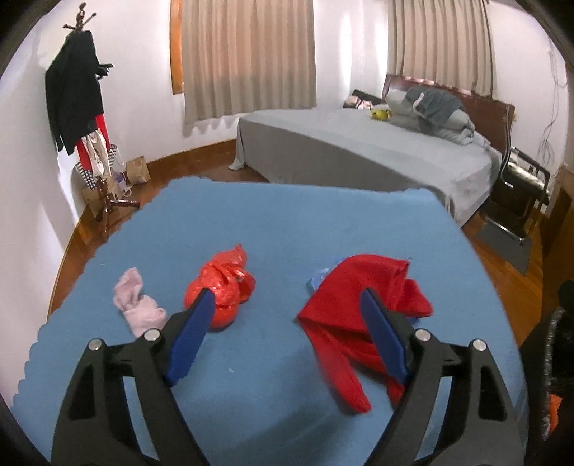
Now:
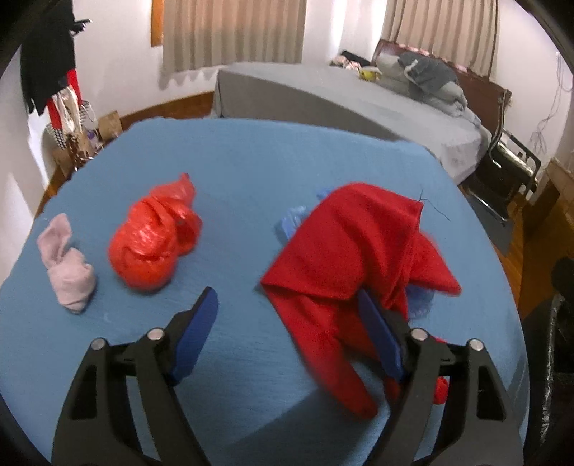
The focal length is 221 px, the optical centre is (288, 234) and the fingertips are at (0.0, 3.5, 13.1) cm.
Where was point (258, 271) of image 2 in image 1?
[295, 313]
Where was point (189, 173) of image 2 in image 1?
[240, 241]
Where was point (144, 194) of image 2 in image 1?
[208, 258]
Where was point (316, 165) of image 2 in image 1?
[334, 228]
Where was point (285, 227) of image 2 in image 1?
[313, 284]
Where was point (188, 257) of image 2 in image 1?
[245, 304]
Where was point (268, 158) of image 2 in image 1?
[297, 223]
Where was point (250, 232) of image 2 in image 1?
[288, 286]
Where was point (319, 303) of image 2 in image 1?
[334, 332]
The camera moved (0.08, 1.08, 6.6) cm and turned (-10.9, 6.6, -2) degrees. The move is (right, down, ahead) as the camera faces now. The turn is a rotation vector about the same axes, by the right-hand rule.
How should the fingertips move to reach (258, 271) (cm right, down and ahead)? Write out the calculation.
Same point in image 1: (295, 313)
Lens distortion: small
With the camera's turn undone = (295, 313) rotated by (10.9, -6.6, 2) degrees = (268, 268)
Shift in x = 268 - 258 = 10 px
Pixels from centre = 268 - 288 = -20 px
Depth = (focal length · move right - pixels from centre · move ahead) / shift = (221 · 0.08 - (-20) · 6.6) / 10 = (17.68 - (-132)) / 10 = 149.68 / 10 = 15.0 cm
Right of the camera = (x - centre x) · depth / focal length = (258 - 288) · 15.0 / 221 = -2.0 cm
Down from the camera = (y - centre y) · depth / focal length = (271 - 234) · 15.0 / 221 = 2.5 cm
Offset = (right, down, depth) - fingertips = (-2.0, 2.5, 15.0) - (0.0, 3.5, 13.1) = (-2.0, -1.0, 1.9) cm
Between the fingers? no
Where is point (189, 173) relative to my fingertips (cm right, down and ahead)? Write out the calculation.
Same point in image 1: (240, 241)
Lens distortion: too large to triangulate
Estimated depth ≈ 21.1 cm
Right of the camera ≈ -10.5 cm
Down from the camera ≈ -6.5 cm
Offset = (right, down, depth) - fingertips = (-10.5, -6.5, 21.1) - (0.0, 3.5, 13.1) = (-10.5, -10.0, 8.0) cm
Between the fingers? no
